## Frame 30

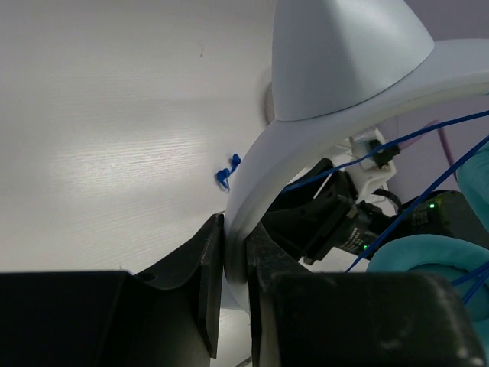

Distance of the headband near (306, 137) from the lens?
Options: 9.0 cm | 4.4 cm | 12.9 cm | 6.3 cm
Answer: 9.0 cm
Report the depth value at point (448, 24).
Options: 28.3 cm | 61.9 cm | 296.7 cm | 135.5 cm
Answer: 61.9 cm
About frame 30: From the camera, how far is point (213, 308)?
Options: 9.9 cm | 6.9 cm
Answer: 9.9 cm
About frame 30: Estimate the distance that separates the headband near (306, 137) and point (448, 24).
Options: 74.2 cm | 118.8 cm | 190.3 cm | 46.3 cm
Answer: 74.2 cm
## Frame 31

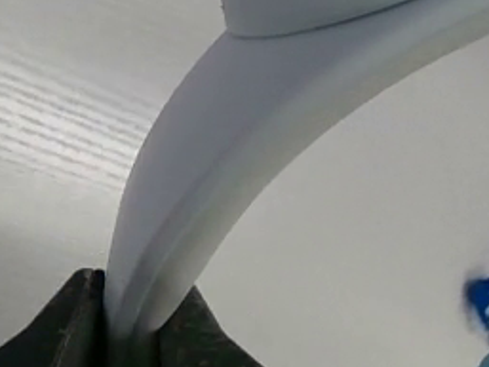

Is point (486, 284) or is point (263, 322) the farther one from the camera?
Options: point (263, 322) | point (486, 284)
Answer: point (486, 284)
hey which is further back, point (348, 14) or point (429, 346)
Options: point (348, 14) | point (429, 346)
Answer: point (429, 346)
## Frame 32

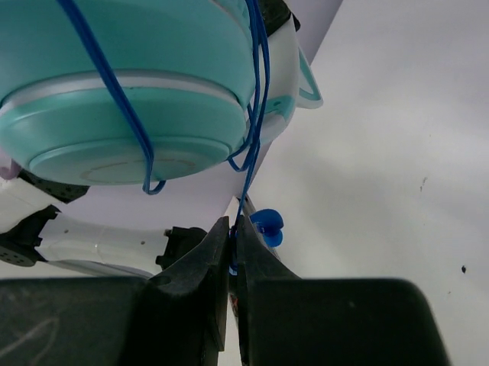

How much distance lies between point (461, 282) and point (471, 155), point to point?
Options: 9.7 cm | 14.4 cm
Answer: 9.7 cm
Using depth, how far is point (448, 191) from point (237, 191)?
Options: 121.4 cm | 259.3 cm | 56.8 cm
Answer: 56.8 cm
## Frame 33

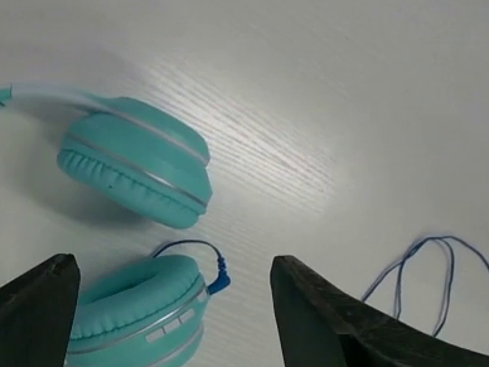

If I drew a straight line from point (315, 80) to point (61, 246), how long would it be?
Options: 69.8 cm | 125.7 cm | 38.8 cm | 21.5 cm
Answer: 21.5 cm
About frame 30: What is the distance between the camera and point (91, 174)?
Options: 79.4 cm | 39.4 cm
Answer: 39.4 cm
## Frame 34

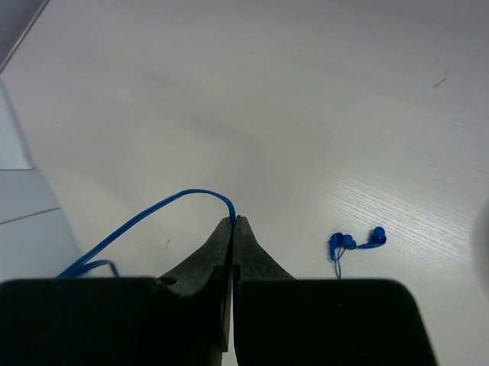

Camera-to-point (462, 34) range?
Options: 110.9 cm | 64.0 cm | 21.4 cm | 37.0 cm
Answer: 37.0 cm
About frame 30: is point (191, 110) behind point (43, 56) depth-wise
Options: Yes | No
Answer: Yes
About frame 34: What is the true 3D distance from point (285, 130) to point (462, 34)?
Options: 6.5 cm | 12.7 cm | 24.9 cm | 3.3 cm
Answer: 24.9 cm
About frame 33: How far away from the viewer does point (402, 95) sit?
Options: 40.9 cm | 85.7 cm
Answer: 40.9 cm
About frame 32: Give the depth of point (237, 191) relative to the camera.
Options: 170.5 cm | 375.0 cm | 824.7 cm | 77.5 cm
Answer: 77.5 cm
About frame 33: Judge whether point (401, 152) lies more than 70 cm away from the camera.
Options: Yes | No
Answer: No
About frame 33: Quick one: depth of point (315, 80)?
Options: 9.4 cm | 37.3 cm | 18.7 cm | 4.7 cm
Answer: 37.3 cm
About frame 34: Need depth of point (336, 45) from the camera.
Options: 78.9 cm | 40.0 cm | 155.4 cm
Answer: 40.0 cm
